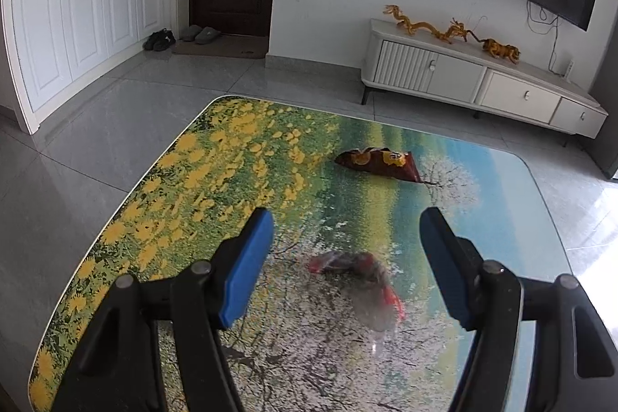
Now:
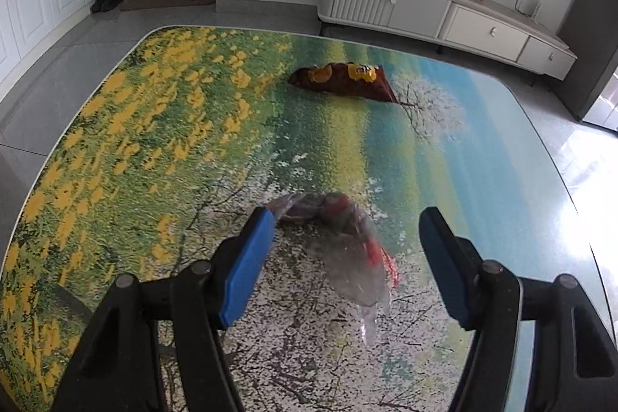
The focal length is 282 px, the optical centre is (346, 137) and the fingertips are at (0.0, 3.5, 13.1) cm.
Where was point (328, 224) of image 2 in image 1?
[358, 275]
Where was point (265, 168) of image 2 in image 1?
[314, 230]
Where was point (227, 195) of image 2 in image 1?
[285, 247]
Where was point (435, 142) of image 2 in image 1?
[449, 216]
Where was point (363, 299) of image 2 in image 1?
[376, 326]
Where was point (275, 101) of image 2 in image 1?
[324, 177]
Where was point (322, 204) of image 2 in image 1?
[354, 260]
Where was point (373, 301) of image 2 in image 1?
[384, 328]
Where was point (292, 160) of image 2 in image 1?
[335, 226]
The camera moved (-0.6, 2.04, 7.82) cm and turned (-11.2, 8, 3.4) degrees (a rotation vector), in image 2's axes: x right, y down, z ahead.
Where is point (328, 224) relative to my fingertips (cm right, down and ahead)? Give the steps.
Match in image 1: (358, 275)
Lens distortion: too large to triangulate
Depth by eye: about 18.5 cm
Right of the camera: about -1.2 cm
Down from the camera: about 6.0 cm
From the fingertips = (right, down, depth) - fingertips = (-1.2, 6.0, 18.5) - (0.0, 3.5, 13.1) = (-1.2, 2.5, 5.4) cm
Would the fingertips close on that exact spot? no
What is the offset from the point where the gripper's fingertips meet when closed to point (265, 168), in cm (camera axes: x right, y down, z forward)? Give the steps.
Match in image 1: (314, 230)
Lens distortion: too large to triangulate
Depth by eye: about 21.6 cm
Right of the camera: about -6.5 cm
Down from the camera: about 2.5 cm
From the fingertips = (right, down, depth) - fingertips = (-6.5, 2.5, 21.6) - (0.0, 3.5, 13.1) = (-6.5, -1.0, 8.5) cm
Would the fingertips close on that exact spot? no
